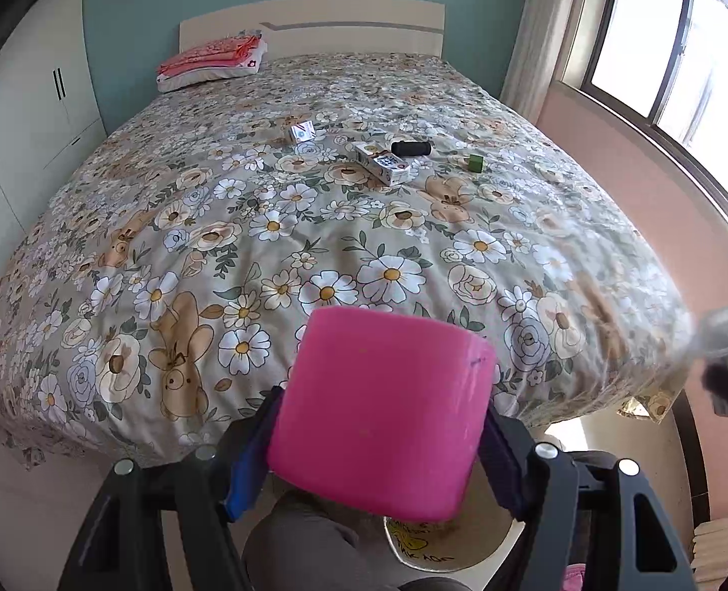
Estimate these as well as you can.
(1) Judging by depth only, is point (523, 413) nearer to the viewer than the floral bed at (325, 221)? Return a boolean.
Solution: true
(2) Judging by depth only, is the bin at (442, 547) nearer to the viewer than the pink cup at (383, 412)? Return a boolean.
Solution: false
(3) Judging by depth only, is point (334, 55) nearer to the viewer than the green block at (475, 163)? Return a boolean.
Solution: false
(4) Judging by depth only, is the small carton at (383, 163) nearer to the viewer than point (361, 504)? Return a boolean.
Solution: false
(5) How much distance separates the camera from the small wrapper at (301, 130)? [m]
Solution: about 0.616 m
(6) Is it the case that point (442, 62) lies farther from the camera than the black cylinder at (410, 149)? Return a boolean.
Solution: true
